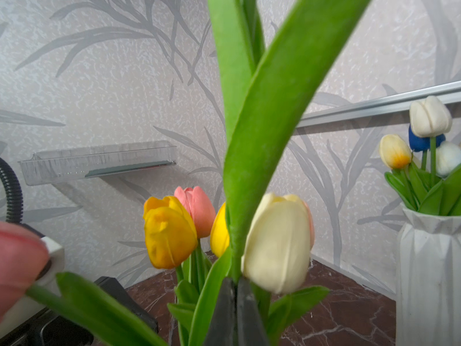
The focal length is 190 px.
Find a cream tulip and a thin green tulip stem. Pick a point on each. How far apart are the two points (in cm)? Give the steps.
Cream tulip: pixel (429, 112), depth ≈ 22.7 cm
Thin green tulip stem: pixel (433, 138), depth ≈ 23.6 cm
Difference in the image plane ≈ 3.1 cm
Depth difference = 23.6 - 22.7 = 0.9 cm
Distance = √(difference in the image plane² + depth difference²) = √(3.1² + 0.9²) = 3.2 cm
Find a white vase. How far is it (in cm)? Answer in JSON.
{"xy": [438, 256], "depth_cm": 24.2}
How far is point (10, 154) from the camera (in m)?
0.506
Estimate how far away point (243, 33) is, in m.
0.066
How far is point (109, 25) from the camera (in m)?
0.589
